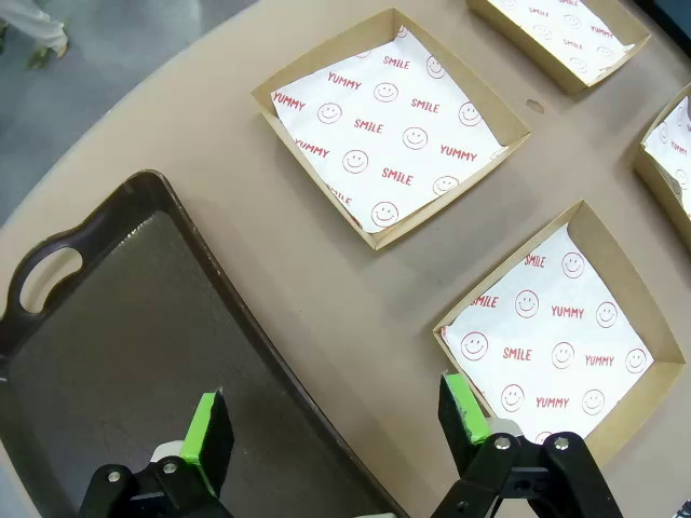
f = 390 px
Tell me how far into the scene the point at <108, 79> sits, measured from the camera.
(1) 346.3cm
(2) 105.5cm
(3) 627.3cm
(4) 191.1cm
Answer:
2
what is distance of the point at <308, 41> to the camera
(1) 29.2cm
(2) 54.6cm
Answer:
1
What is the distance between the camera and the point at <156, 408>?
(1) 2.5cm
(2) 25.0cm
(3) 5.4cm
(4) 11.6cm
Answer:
2
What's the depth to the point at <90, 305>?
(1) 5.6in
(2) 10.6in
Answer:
2
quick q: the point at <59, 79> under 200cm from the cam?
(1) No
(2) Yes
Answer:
2
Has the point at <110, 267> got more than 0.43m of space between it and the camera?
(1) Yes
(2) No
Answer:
2
